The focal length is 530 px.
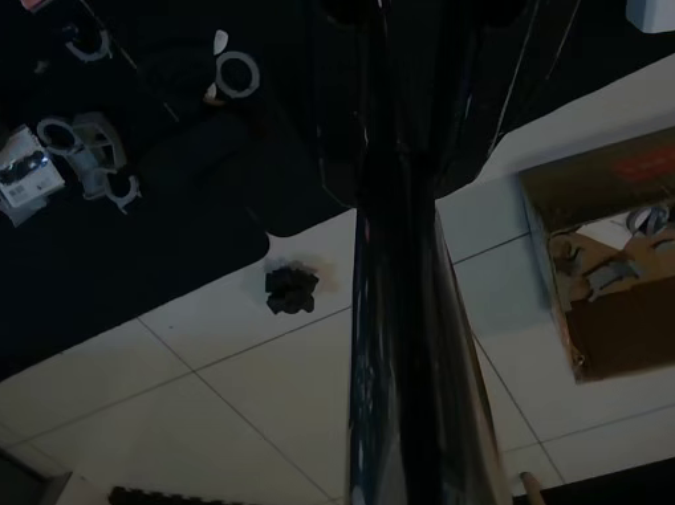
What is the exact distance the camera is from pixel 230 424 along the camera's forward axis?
3.320ft

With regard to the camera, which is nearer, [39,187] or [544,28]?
[544,28]

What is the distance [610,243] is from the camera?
71.9 cm

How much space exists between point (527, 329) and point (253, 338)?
1.464 feet

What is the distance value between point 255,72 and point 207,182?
16.8cm

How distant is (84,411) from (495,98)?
1.114 m

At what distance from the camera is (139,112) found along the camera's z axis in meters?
0.663

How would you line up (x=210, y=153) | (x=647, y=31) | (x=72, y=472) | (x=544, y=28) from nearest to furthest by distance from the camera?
(x=544, y=28) → (x=647, y=31) → (x=210, y=153) → (x=72, y=472)

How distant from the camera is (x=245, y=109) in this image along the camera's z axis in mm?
648

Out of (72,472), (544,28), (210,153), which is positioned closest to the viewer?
(544,28)

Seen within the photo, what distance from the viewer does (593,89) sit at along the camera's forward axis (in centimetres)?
62.3

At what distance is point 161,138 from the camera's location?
26.80 inches

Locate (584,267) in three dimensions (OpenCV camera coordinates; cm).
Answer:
(35.3, 2.1, 74.4)

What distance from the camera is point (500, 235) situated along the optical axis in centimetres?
74.5

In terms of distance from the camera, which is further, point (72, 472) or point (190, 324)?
point (72, 472)

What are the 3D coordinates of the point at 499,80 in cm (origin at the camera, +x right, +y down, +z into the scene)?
(2.2, -2.3, 7.0)

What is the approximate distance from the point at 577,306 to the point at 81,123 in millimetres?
727

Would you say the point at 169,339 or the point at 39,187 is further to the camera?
the point at 169,339

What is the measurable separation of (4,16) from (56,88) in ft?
0.287

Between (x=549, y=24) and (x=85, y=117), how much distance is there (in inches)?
27.40

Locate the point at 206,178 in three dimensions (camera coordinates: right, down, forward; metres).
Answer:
(-0.175, -0.099, 0.708)

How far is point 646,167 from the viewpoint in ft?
1.928

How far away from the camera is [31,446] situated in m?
1.083
